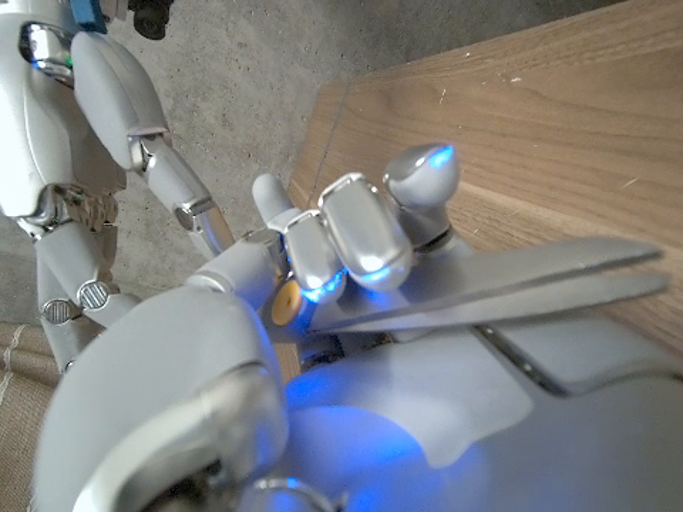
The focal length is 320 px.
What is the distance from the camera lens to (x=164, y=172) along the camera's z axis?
15.3 cm

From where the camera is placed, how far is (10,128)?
0.15 m

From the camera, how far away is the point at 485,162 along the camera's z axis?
241 millimetres

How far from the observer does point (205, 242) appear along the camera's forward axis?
0.528 feet

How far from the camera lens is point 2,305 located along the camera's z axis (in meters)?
0.71

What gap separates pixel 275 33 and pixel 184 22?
18.8 centimetres

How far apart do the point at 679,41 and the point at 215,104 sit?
0.76 m

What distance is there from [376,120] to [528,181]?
269 mm

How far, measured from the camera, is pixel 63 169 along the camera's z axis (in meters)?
0.16

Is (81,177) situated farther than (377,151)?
No

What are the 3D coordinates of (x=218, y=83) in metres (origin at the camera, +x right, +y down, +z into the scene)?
(-0.279, -0.357, 0.710)

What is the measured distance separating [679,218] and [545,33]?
0.484ft

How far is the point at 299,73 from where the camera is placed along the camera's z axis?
2.476ft

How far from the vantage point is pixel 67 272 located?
15.3cm

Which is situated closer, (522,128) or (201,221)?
(201,221)

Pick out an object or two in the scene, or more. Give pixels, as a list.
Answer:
- scissors (522, 278)

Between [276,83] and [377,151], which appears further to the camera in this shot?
[276,83]

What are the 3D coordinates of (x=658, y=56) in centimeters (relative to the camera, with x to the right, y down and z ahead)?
(15.1, -8.7, 16.0)
